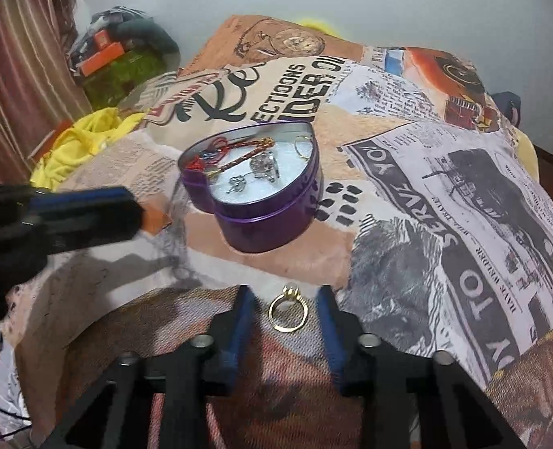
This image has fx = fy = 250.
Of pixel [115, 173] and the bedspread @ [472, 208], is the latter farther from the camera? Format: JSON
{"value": false}
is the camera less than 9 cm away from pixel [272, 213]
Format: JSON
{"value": false}
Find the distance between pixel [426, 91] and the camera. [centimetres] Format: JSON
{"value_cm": 28.6}
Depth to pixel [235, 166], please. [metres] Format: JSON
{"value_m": 0.158}
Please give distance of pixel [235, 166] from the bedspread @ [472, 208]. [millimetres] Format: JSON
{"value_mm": 168}
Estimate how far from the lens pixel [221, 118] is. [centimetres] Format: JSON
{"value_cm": 26.0}
